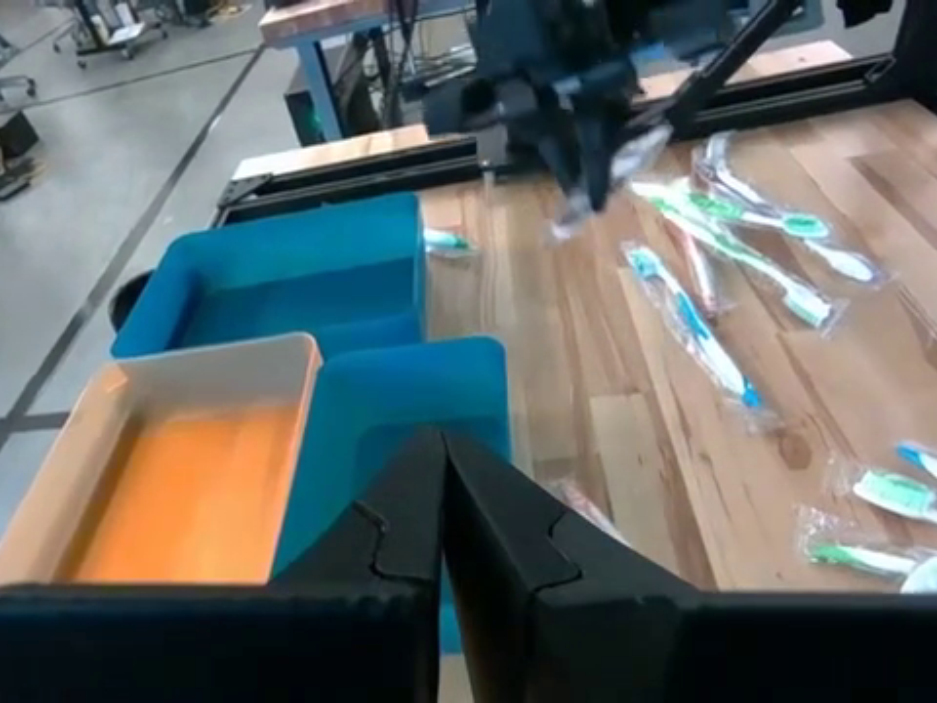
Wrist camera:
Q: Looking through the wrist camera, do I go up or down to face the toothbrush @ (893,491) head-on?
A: down
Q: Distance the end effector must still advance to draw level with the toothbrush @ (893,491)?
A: 196 mm
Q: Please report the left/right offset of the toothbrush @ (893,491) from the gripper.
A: right 261 mm
